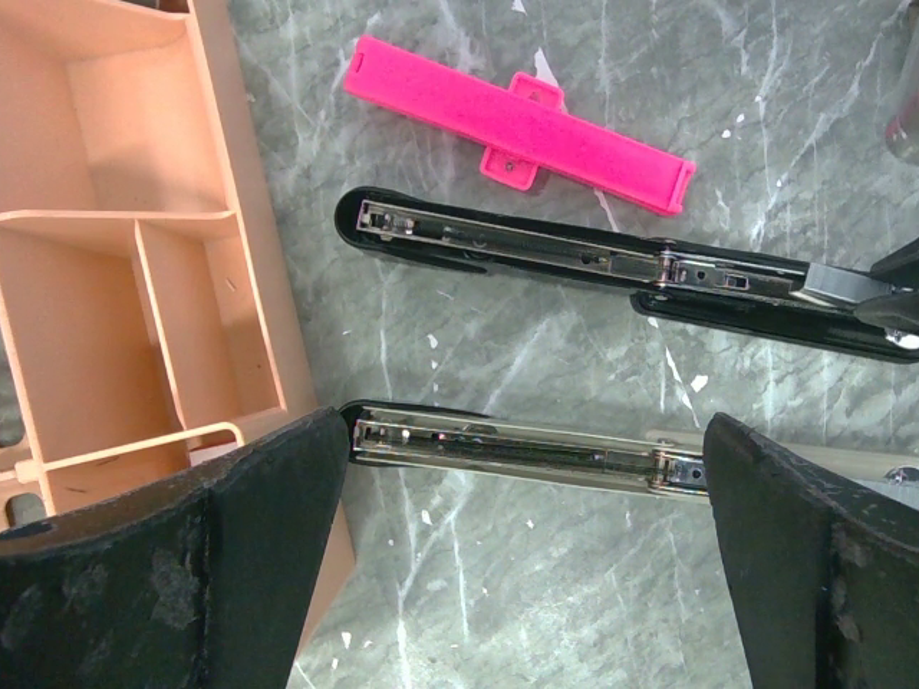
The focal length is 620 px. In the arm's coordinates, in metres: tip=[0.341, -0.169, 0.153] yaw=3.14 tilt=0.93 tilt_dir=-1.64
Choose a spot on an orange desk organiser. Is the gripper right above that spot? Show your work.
Orange desk organiser: at (112, 244)
Going straight down, the gripper lands at: (511, 396)
Gap right in the picture ≈ -0.157 m
Gap up in the picture ≈ 0.060 m
Picture right, in the arm's axes = (cos(yaw), sin(yaw)) = (cos(3.14), sin(3.14)) = (-1.000, 0.002)
Picture up, in the arm's axes = (-sin(yaw), cos(yaw)) = (-0.002, -1.000)
Move = gap right × picture right + gap up × picture up = -0.157 × (-1.000, 0.002) + 0.060 × (-0.002, -1.000) = (0.157, -0.060) m
New position = tip + move = (0.341, -0.169) + (0.157, -0.060) = (0.498, -0.229) m
Distance to move = √(0.157² + (-0.060)²) = 0.168 m
Lined up (within 0.02 m)? 0.168 ≥ 0.02, so no
